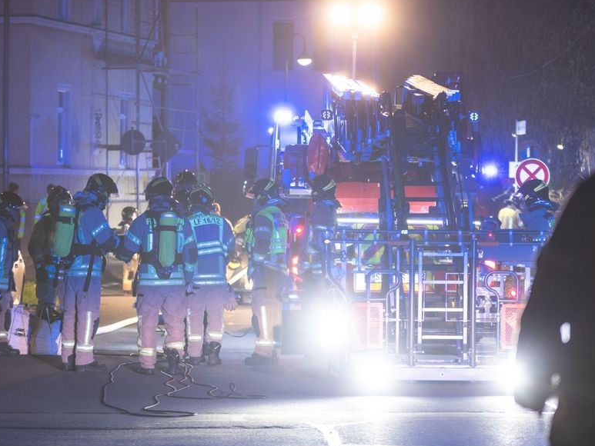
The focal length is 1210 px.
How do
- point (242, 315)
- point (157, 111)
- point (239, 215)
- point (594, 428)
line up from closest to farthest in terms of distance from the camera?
point (594, 428), point (242, 315), point (157, 111), point (239, 215)

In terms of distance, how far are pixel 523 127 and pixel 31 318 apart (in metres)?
14.9

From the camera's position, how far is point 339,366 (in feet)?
37.5

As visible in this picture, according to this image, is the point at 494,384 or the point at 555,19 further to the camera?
the point at 555,19

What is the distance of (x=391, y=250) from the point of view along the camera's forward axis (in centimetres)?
1219

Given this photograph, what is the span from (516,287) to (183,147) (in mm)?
40309

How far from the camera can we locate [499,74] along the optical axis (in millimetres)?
30349

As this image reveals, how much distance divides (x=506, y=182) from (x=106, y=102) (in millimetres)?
17769

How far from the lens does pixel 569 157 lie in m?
28.7

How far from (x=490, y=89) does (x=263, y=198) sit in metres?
18.5

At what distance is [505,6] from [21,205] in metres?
18.0

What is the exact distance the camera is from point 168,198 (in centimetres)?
1254

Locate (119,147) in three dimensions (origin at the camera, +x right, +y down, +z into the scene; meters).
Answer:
(-5.12, -2.18, 34.85)

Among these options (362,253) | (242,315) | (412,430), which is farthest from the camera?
(242,315)

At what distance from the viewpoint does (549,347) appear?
12.2 ft

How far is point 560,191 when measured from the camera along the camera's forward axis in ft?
104

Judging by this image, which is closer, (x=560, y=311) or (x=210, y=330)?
(x=560, y=311)

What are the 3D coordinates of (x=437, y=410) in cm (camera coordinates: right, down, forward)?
(117, 157, 1013)

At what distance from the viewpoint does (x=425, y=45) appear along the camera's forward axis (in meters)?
36.2

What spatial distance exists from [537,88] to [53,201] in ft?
55.4

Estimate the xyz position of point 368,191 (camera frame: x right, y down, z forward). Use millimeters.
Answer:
(909, -410, 15546)

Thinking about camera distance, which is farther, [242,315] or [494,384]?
[242,315]

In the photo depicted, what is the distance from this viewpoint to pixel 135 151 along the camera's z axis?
106ft
